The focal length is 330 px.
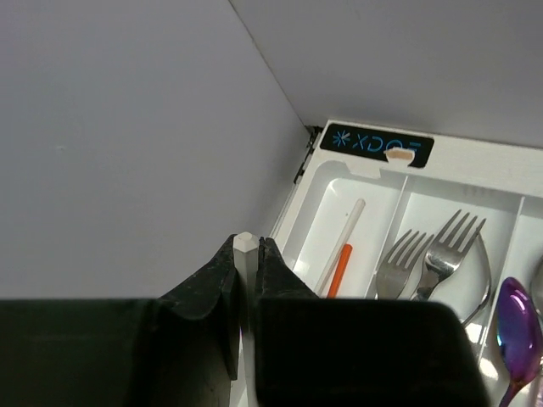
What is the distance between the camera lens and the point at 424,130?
316 millimetres

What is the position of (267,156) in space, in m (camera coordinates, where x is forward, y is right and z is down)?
(0.365, 0.003, -0.055)

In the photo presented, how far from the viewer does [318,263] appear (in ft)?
1.028

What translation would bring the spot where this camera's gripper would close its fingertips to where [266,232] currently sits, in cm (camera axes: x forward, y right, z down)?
(24.6, 0.7, 1.4)

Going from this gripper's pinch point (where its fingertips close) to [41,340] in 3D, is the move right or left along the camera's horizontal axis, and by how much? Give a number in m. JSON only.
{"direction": "left", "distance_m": 0.016}

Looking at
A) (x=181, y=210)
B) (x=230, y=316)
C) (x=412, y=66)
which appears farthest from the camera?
(x=181, y=210)

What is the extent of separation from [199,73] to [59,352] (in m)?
0.263

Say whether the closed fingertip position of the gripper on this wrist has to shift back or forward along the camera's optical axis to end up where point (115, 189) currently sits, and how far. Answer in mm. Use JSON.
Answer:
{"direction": "forward", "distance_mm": 81}

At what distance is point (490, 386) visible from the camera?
0.732ft

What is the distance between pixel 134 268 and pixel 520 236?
0.297 meters

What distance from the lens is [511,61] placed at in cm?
21.1

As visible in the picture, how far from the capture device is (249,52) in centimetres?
30.3

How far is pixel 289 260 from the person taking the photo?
0.317 meters

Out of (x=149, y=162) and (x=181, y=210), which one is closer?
(x=149, y=162)

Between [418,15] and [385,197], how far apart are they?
0.494 ft

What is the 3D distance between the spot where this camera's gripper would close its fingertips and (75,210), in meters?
0.132

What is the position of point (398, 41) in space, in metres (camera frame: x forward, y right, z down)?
(0.234, 0.095, -0.118)

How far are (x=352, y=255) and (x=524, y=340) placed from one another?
133mm

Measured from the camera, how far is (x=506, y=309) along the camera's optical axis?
224mm

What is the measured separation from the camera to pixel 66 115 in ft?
0.631

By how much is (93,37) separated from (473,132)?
0.300m

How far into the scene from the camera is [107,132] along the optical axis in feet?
0.705

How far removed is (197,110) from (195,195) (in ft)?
0.237

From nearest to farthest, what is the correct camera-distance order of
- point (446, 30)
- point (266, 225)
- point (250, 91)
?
point (446, 30) < point (250, 91) < point (266, 225)

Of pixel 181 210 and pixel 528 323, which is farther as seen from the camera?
pixel 181 210

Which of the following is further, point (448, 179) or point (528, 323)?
point (448, 179)

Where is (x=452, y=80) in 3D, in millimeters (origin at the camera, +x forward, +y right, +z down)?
(247, 140, -94)
